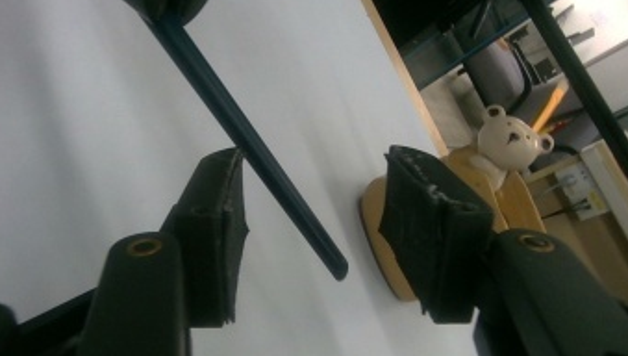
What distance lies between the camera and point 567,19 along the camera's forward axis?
432.0 centimetres

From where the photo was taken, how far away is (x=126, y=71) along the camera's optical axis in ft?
0.560

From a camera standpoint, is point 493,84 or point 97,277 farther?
point 493,84

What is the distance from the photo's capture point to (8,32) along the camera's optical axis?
0.455 ft

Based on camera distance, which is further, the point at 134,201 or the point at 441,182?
the point at 134,201

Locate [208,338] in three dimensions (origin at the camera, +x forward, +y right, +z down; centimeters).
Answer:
(14.2, -3.9, 5.8)

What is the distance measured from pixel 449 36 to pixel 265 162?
1.665m

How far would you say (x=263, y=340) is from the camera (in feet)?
0.523

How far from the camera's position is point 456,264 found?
0.265ft

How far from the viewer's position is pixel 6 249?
10.9 cm

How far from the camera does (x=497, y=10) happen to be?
1611mm

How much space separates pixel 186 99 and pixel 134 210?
0.220 feet

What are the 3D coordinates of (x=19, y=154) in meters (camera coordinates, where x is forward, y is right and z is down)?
(0.123, -0.095, -0.008)

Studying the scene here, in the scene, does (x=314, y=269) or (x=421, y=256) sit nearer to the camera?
(x=421, y=256)

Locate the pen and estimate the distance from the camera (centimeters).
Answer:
(252, 152), 10.5 centimeters

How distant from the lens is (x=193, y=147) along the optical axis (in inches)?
7.04

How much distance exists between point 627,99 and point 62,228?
5065mm

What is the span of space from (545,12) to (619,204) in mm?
651
